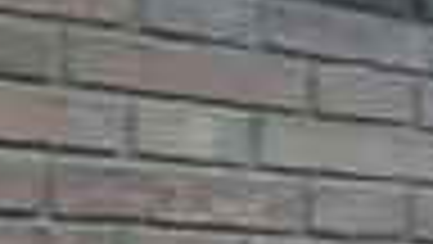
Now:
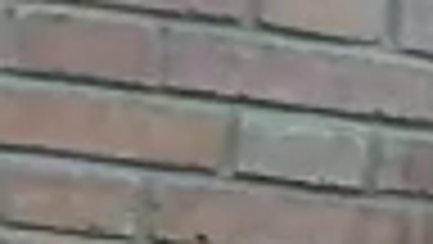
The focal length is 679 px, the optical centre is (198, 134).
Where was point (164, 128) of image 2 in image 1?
out of view
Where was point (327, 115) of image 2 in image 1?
out of view
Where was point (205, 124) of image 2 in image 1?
out of view
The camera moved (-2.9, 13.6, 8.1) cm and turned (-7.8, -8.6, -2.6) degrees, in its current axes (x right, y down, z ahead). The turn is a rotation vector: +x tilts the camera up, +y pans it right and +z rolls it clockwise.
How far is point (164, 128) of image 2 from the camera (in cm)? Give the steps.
Match in image 1: out of view, so can't triangulate
Depth by eye ≈ 53.0 cm
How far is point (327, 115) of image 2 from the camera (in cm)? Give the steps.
Match in image 1: out of view, so can't triangulate
Depth by eye ≈ 54.7 cm
